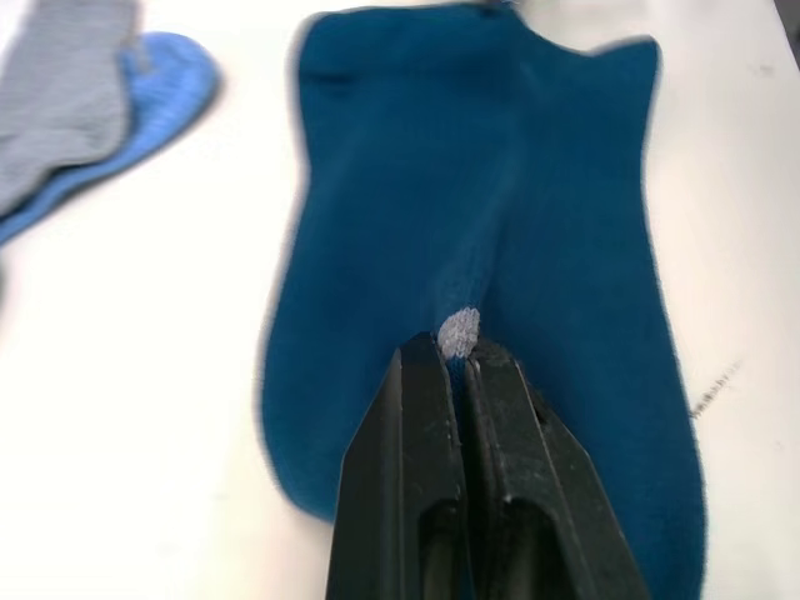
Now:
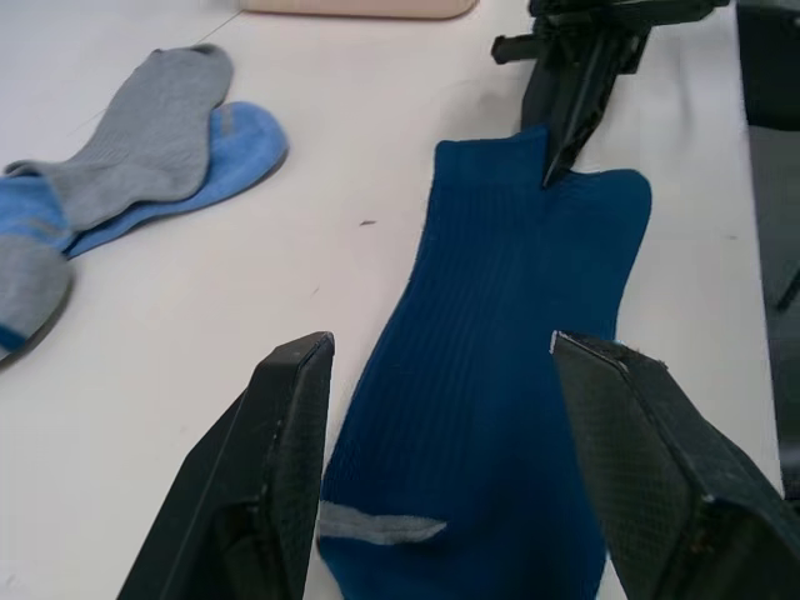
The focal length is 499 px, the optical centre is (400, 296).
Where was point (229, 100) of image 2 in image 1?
[137, 34]
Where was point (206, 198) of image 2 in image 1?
[136, 150]
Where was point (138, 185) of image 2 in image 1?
[51, 151]
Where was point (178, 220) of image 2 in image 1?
[109, 183]
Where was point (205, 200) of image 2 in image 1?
[135, 153]
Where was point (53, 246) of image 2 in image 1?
out of view
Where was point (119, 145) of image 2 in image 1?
[20, 112]
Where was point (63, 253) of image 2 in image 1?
out of view
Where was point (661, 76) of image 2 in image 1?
out of view
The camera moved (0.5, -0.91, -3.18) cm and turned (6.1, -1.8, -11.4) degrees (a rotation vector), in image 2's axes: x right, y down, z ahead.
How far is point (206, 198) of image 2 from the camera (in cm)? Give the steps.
Match in image 1: (136, 150)
Lens distortion: small
Corrected for the turn = (136, 150) rotated by (-6.1, 1.8, 11.4) degrees = (190, 162)
Parallax in y = 162 - 198 = -36 px
Pixels from centre = 162 - 296 = -134 px
Depth = (focal length * move down - pixels from centre * move ahead) / parallax = (499 * (-0.91) - (-134) * (-3.18)) / (-36) = (-454.09 - 426.12) / (-36) = -880.21 / (-36) = 24.5 cm
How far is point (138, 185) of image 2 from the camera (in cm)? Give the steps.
Match in image 1: (51, 151)
Lens distortion: small
Corrected for the turn = (51, 151) rotated by (-6.1, 1.8, 11.4) degrees = (112, 148)
Parallax in y = 148 - 185 = -37 px
Pixels from centre = 148 - 296 = -148 px
Depth = (focal length * move down - pixels from centre * move ahead) / parallax = (499 * (-0.91) - (-148) * (-3.18)) / (-37) = (-454.09 - 470.64) / (-37) = -924.73 / (-37) = 25.0 cm
